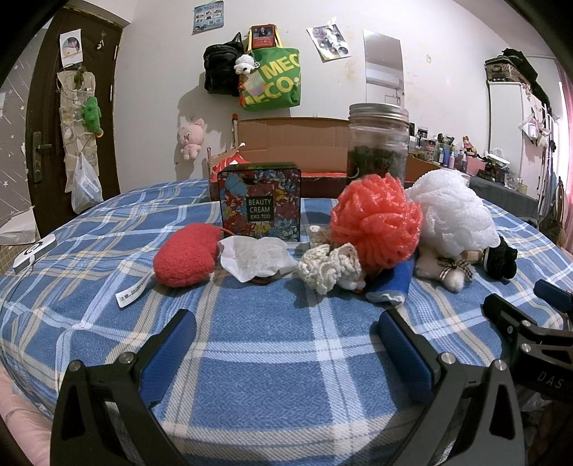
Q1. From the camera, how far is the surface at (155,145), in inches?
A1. I'd estimate 45.7 inches.

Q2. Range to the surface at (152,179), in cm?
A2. About 126.8 centimeters.

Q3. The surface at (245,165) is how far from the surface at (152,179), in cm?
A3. Around 146.1 centimeters.

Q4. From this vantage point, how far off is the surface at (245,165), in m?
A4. Maybe 0.189 meters.

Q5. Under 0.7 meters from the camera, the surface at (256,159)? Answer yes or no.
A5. yes

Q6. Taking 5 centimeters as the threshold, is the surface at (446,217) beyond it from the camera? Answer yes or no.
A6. yes

